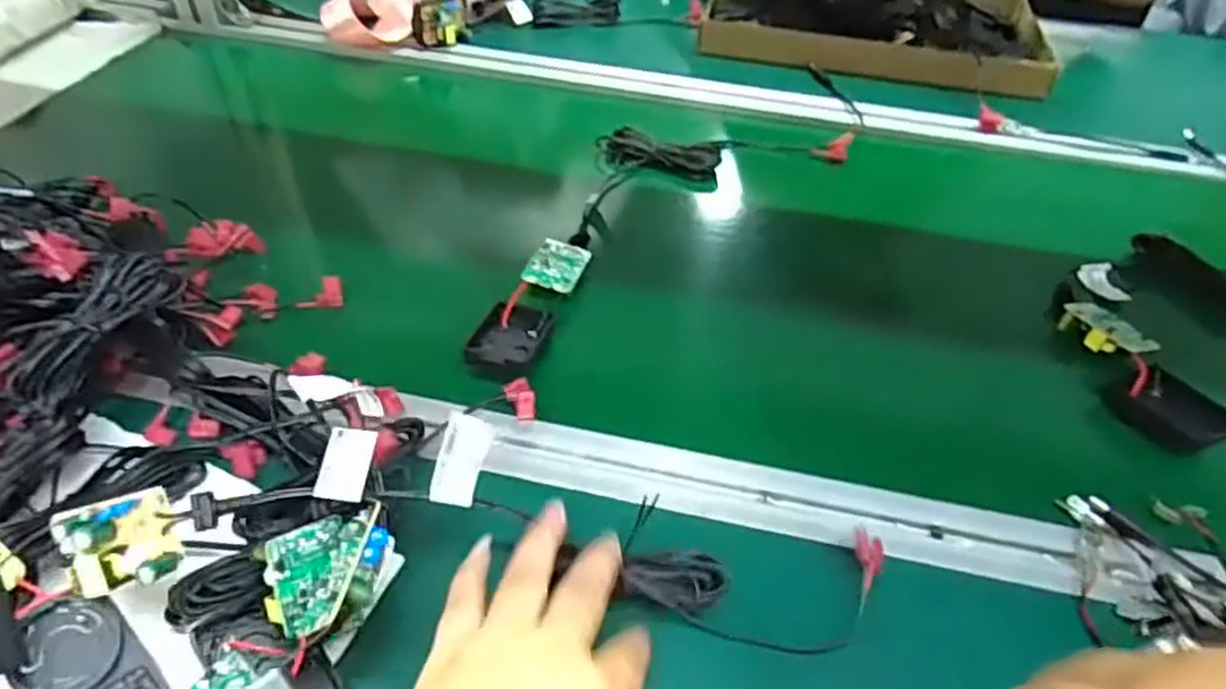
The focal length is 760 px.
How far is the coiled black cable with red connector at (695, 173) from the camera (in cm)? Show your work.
Edges: (579, 223), (855, 133)
Real size ≈ 24.5 cm
Size in the image = √((855 - 579)² + (223 - 133)²) = 290 px
Distance from the camera = focal length × real size / size in the image = 760 × 24.5 / 290 = 64.2 cm
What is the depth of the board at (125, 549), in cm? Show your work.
Edges: (59, 553), (178, 520)
Real size ≈ 4.9 cm
Size in the image = √((178 - 59)² + (553 - 520)²) = 123 px
Distance from the camera = focal length × real size / size in the image = 760 × 4.9 / 123 = 30.3 cm
